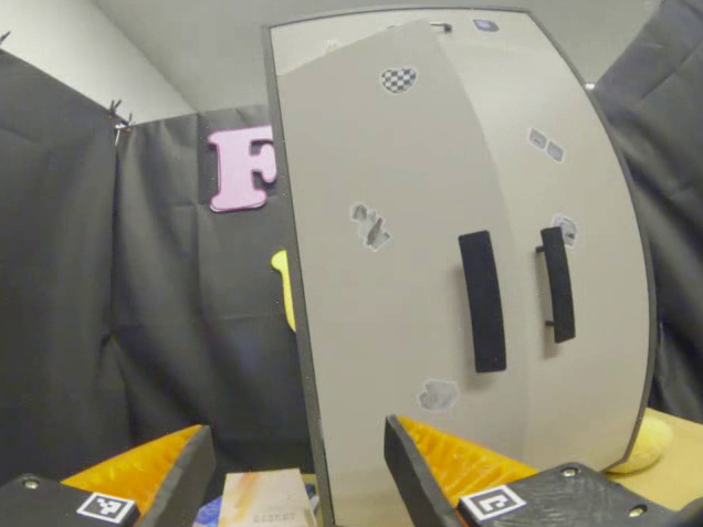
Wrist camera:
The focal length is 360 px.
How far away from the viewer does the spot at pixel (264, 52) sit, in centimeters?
It's roughly 23.1cm from the lens.
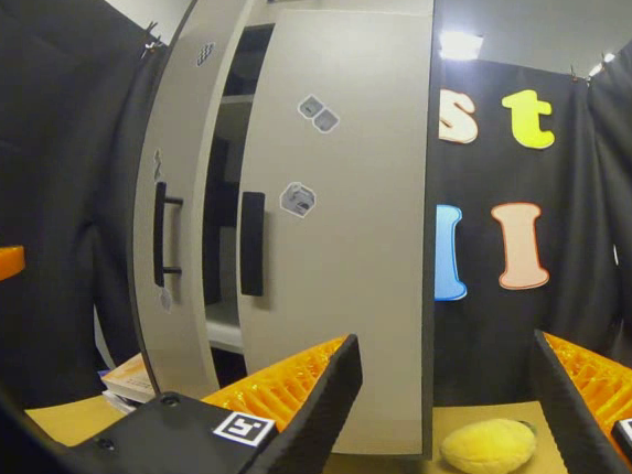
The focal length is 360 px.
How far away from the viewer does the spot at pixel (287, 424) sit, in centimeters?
It's roughly 9.5cm from the lens.
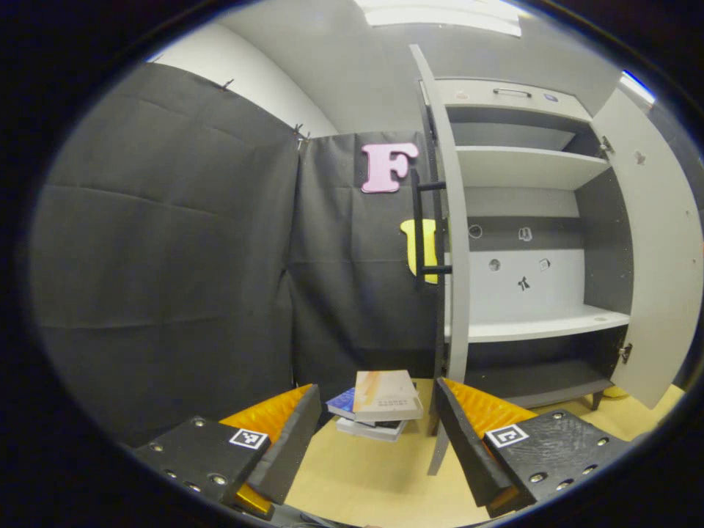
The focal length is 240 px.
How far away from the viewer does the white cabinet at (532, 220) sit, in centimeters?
It's roughly 57.0cm from the lens.
